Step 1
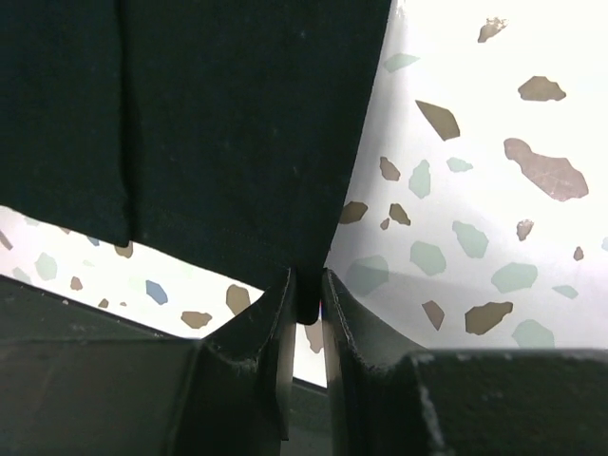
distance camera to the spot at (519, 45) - 11 centimeters.
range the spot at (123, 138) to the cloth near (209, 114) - 5 centimeters.
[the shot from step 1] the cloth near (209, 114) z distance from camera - 15 centimeters.
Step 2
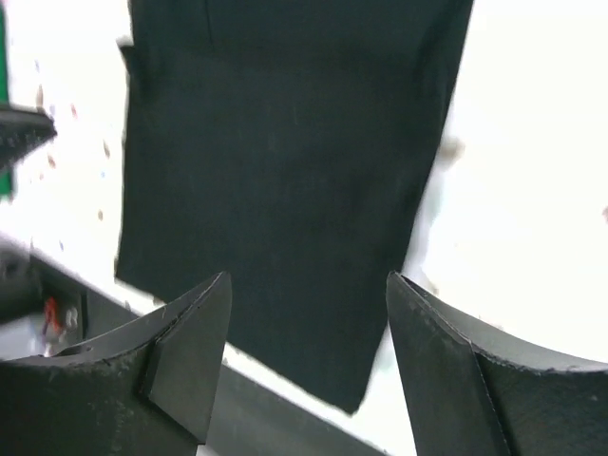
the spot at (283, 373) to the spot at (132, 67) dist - 28 centimeters.
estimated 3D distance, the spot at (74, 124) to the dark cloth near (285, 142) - 26 centimeters.
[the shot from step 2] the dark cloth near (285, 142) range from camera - 25 centimeters.
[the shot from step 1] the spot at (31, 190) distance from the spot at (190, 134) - 11 centimeters.
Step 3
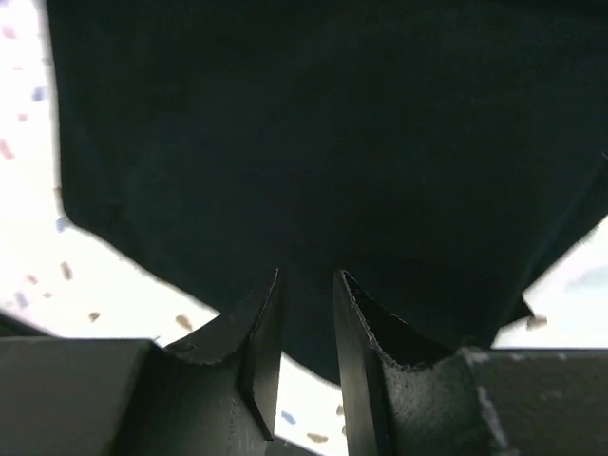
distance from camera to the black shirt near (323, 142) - 17 centimeters.
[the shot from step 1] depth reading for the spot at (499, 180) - 13 centimeters.
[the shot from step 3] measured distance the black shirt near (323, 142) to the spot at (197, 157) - 7 centimeters.
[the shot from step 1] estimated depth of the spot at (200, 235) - 17 centimeters.
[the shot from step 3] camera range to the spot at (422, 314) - 18 centimeters.
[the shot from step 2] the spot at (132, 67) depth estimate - 31 centimeters.
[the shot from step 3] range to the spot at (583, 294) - 17 centimeters.
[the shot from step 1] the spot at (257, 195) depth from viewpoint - 15 centimeters.
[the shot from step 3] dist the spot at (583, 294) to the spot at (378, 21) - 15 centimeters.
